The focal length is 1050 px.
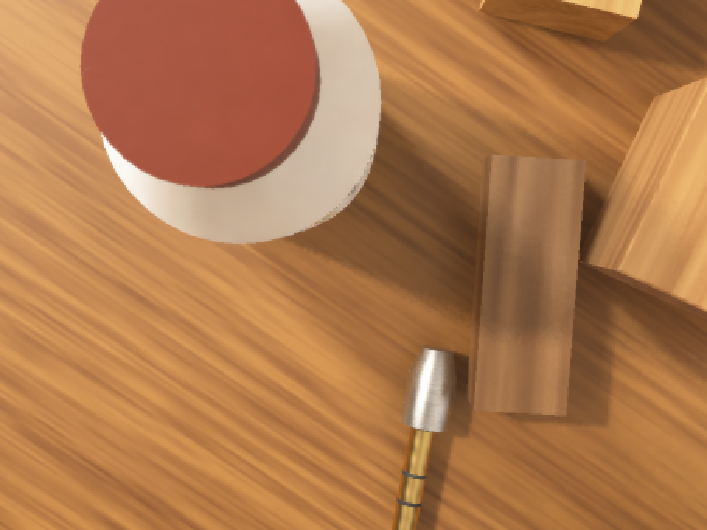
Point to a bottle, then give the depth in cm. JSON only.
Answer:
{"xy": [232, 94], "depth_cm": 13.4}

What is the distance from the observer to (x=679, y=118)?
0.236 metres

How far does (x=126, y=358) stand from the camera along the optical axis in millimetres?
277

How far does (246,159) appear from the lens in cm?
13.5

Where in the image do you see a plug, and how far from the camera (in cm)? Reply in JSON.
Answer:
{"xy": [423, 423], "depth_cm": 26.4}

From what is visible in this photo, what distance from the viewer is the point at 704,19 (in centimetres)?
27.0

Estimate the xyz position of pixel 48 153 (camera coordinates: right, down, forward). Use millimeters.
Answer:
(-79, -29, 274)

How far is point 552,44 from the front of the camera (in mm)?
271

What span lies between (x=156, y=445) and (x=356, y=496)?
0.055 m

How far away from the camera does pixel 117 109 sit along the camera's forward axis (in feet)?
0.441

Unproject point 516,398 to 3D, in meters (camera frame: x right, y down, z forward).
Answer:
(0.040, 0.033, 0.257)

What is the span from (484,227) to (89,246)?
0.103 m

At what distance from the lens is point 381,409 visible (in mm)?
277

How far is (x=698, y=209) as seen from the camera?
0.746 ft
